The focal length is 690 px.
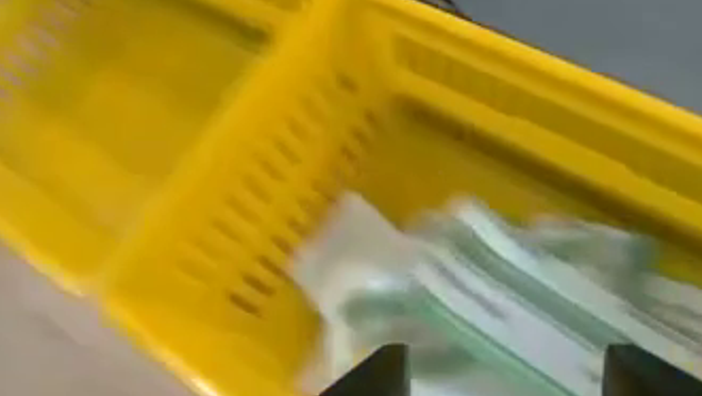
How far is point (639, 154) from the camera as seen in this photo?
0.543 feet

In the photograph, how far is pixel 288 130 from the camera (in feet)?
0.668

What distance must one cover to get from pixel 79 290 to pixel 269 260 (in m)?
0.055

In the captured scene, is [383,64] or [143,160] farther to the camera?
[143,160]

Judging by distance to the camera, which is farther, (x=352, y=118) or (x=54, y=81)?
(x=54, y=81)

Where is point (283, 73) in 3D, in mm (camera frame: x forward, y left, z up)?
(195, 17, 33)

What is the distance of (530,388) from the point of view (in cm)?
17.9

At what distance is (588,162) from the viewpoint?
0.183 metres

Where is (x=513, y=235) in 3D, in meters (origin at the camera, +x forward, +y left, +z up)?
(0.202, -0.049, -0.011)

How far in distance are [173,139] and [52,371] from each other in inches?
3.59

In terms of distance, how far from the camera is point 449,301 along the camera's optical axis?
0.194 meters

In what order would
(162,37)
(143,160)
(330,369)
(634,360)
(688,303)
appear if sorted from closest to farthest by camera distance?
1. (634,360)
2. (688,303)
3. (330,369)
4. (143,160)
5. (162,37)

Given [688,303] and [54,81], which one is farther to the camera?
[54,81]

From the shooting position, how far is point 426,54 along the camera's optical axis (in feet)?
0.645

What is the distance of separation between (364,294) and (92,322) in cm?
10.4

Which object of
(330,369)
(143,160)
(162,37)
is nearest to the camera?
(330,369)

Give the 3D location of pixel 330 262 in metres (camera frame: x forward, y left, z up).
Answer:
(0.217, 0.006, -0.020)

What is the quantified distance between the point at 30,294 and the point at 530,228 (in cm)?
17.9

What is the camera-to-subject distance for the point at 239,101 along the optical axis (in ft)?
0.626

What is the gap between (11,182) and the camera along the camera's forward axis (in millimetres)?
259

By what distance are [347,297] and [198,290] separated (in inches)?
1.64

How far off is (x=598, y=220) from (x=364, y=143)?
78 mm

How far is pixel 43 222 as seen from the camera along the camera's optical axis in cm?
22.0
